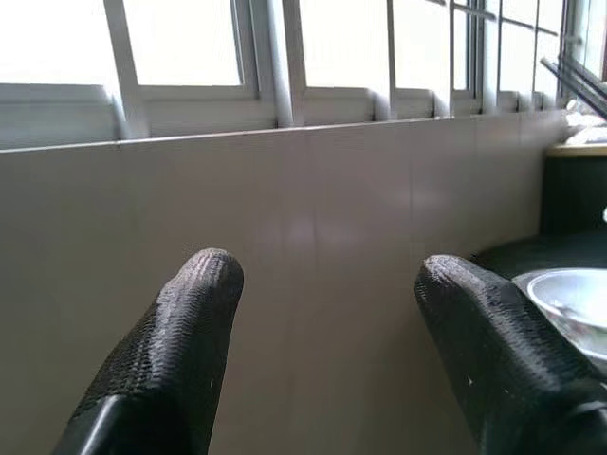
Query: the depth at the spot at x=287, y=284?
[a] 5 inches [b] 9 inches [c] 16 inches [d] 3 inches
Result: c
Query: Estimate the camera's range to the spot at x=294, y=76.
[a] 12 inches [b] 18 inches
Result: b
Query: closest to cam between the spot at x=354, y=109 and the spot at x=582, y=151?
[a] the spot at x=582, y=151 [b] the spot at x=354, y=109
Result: b
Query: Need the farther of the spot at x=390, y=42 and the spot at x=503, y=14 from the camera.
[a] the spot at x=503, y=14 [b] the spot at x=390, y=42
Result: a
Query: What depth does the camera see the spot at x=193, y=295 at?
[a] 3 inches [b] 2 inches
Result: a
